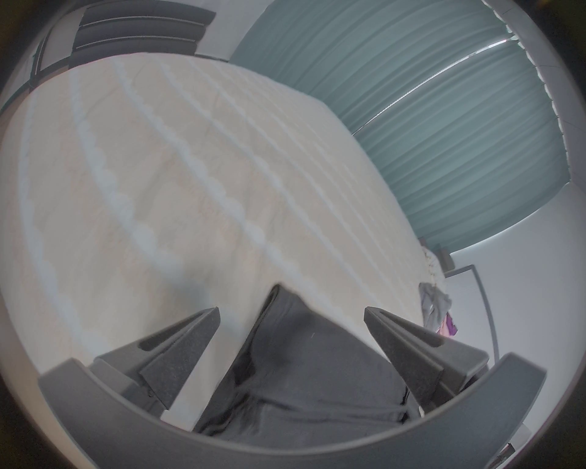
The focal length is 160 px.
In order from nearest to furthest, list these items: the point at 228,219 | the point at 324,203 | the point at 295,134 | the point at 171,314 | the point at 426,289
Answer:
the point at 171,314 < the point at 228,219 < the point at 324,203 < the point at 295,134 < the point at 426,289

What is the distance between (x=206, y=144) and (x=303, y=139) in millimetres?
239

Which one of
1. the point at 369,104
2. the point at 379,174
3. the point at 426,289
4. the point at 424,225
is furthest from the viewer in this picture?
the point at 424,225

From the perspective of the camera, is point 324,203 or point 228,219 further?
point 324,203

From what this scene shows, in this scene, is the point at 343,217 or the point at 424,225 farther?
the point at 424,225

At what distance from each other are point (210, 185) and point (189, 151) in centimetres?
4.7

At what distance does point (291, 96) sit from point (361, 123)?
97.5cm

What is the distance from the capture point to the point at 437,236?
4.565 ft

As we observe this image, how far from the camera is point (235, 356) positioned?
0.098m

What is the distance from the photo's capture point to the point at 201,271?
0.108 m

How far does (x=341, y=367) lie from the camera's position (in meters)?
0.152

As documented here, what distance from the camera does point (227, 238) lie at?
0.132 metres

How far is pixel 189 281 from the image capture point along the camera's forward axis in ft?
0.326

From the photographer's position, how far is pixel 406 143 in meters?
1.045

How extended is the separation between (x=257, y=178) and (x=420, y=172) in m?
1.602

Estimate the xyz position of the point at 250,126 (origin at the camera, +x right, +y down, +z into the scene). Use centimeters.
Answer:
(-6.8, -17.5, 22.1)

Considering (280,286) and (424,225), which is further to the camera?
(424,225)

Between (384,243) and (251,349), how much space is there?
1.402 ft

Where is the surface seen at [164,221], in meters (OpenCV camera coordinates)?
(-0.097, -0.010, 0.100)

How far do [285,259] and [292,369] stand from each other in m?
0.111

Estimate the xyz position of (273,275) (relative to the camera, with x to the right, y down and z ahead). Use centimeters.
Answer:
(-1.8, 3.9, 14.9)

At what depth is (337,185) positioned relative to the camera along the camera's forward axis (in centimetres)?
33.5

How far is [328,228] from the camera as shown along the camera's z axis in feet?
0.793
